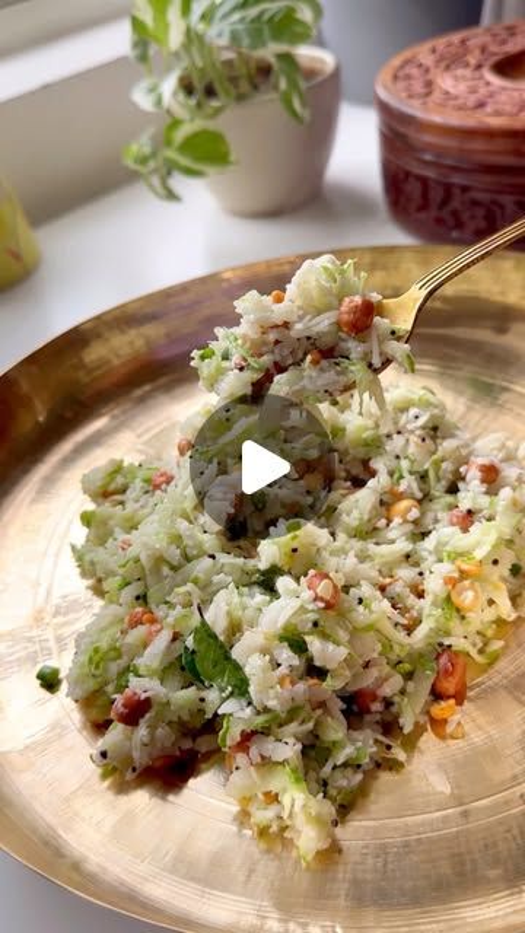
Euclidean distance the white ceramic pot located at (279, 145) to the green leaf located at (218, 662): 40 centimeters
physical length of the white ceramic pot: 11 centimeters
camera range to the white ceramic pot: 91 centimeters
